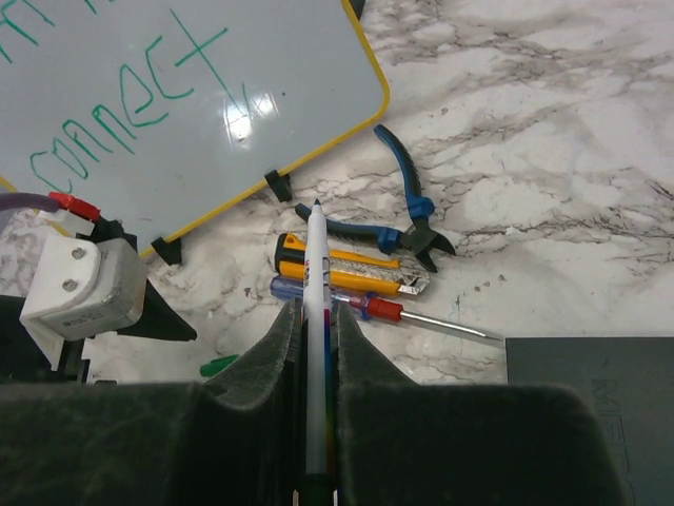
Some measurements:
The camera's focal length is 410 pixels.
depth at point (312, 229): 0.18 m
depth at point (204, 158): 0.38 m
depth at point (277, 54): 0.34 m
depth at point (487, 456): 0.03 m
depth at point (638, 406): 0.22 m
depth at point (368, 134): 0.40 m
